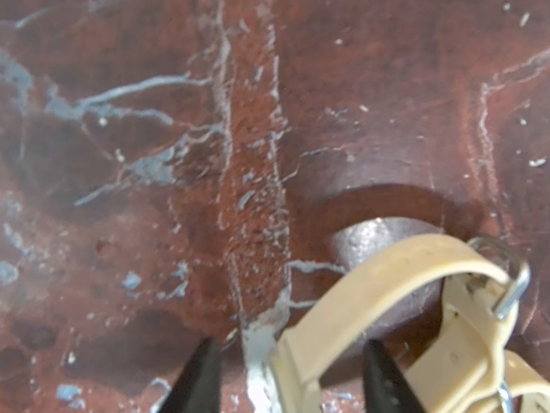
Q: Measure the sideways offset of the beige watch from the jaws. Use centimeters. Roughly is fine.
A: right 4 cm
